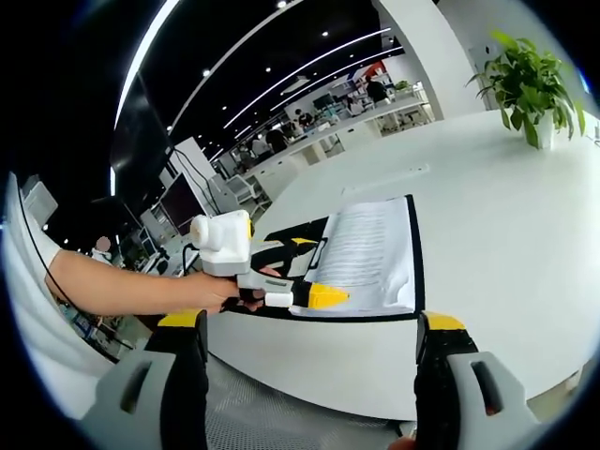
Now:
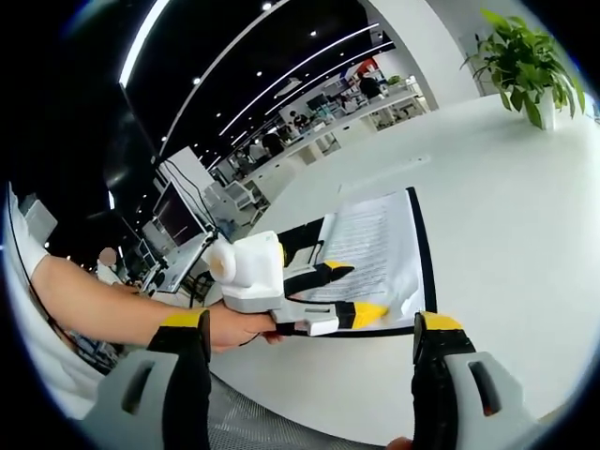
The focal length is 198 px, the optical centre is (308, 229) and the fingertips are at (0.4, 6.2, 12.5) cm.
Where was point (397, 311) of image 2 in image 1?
[390, 300]
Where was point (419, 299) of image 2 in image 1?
[409, 292]
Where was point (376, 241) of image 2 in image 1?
[374, 239]
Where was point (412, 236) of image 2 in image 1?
[407, 238]
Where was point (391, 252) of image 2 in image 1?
[387, 250]
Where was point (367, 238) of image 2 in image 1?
[366, 236]
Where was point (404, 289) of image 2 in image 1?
[395, 282]
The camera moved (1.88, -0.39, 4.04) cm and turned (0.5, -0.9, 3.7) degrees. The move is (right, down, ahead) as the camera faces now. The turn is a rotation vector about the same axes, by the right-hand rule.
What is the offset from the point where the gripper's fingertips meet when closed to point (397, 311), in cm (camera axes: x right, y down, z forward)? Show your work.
Match in image 1: (390, 300)
Lens distortion: too large to triangulate
Depth ≈ 20.1 cm
Right of the camera ≈ 10.5 cm
Down from the camera ≈ 9.6 cm
From the fingertips = (right, down, depth) - fingertips = (10.5, 9.6, 20.1) - (0.4, 6.2, 12.5) = (10.1, 3.4, 7.6) cm
Is that point where the fingertips would close? no
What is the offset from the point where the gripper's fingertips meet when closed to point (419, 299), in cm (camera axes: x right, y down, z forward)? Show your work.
Match in image 1: (409, 292)
Lens distortion: too large to triangulate
Depth ≈ 19.9 cm
Right of the camera ≈ 13.3 cm
Down from the camera ≈ 8.4 cm
From the fingertips = (right, down, depth) - fingertips = (13.3, 8.4, 19.9) - (0.4, 6.2, 12.5) = (12.9, 2.2, 7.4) cm
Is that point where the fingertips would close? no
